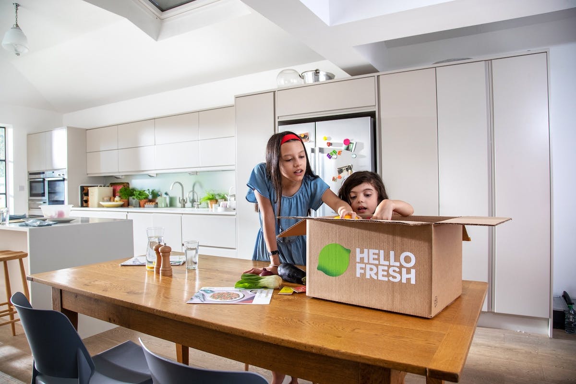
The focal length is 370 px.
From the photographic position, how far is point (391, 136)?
10.5 feet

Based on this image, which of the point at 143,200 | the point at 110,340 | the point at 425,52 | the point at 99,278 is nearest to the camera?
the point at 99,278

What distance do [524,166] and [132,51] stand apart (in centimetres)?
442

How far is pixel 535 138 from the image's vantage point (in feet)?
9.04

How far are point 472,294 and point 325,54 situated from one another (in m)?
2.50

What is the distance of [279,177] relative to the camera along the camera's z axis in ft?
5.70

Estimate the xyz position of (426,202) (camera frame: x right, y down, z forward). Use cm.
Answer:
(115, 9, 309)

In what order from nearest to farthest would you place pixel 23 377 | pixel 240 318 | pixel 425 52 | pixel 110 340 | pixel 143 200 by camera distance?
pixel 240 318, pixel 23 377, pixel 110 340, pixel 425 52, pixel 143 200

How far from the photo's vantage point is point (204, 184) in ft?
16.5

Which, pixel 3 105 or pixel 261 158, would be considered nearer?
pixel 261 158

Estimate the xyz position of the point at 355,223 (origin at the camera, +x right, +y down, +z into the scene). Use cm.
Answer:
(19, 9, 105)

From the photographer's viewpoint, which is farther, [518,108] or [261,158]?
[261,158]

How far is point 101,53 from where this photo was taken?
479cm

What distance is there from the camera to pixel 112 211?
5250 mm

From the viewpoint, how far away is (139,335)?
2830 millimetres

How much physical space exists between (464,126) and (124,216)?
433 cm

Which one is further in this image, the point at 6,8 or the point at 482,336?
the point at 6,8

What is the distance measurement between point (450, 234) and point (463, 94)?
2321 mm

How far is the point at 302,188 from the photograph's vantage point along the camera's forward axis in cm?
180

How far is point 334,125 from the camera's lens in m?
3.36

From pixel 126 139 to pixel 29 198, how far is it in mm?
2255

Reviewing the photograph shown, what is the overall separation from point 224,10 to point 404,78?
188cm

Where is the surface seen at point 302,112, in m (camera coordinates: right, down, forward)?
(0.14, -0.77, 3.58)
